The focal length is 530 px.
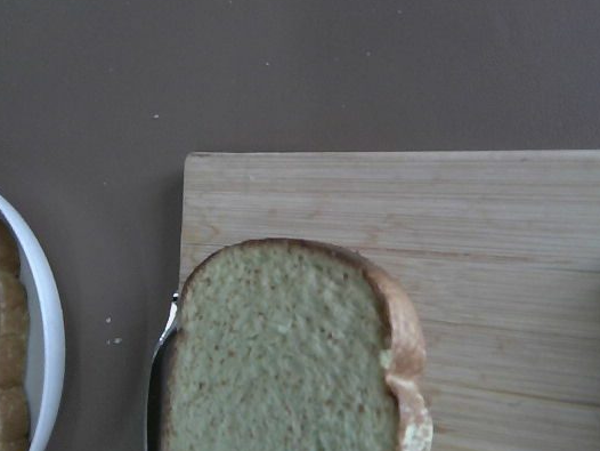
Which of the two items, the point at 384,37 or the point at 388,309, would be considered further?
the point at 384,37

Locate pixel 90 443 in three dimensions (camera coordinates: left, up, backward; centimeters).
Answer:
(10.8, -11.3, -27.7)

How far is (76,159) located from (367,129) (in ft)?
0.530

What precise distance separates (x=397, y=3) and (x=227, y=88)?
8.7 centimetres

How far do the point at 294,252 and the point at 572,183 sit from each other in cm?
10.7

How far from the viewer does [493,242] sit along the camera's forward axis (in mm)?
190

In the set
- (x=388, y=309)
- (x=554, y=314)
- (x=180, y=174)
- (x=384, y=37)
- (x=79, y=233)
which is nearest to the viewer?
(x=388, y=309)

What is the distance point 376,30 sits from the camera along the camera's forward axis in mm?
228

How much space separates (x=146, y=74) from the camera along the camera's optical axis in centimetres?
27.4

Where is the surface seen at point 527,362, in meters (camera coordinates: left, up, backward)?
(-0.081, -0.049, -0.184)

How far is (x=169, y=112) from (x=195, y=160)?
44 millimetres

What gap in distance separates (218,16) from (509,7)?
13.4cm

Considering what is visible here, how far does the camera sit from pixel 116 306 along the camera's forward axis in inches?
10.81

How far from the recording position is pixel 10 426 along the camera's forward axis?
27.7 centimetres

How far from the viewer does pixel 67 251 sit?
0.288m

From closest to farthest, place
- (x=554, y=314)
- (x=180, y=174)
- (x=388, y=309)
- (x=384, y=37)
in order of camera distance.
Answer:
(x=388, y=309) < (x=554, y=314) < (x=384, y=37) < (x=180, y=174)

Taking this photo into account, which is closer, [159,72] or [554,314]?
[554,314]

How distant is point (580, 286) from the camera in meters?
0.179

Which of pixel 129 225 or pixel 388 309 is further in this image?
pixel 129 225

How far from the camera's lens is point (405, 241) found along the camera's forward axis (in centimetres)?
20.2

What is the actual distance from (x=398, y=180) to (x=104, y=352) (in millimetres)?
177

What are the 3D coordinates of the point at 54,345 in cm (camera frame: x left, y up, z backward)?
(11.8, -5.8, -25.8)

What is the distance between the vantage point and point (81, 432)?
28.0 centimetres
